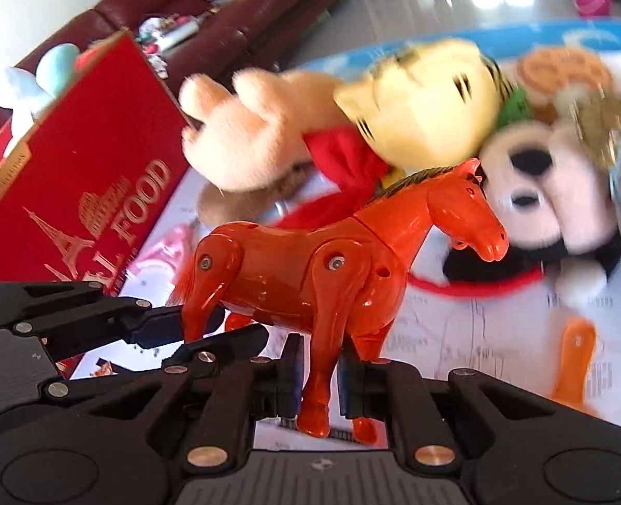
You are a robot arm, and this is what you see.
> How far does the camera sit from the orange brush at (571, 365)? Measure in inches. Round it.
approximately 8 in
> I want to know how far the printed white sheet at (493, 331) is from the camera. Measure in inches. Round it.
approximately 9 in
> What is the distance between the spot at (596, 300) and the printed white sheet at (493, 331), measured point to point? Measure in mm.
approximately 79 mm
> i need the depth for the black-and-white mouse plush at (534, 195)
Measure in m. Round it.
approximately 0.20 m
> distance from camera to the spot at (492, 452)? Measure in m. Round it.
approximately 0.05 m
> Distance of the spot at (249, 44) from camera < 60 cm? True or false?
false
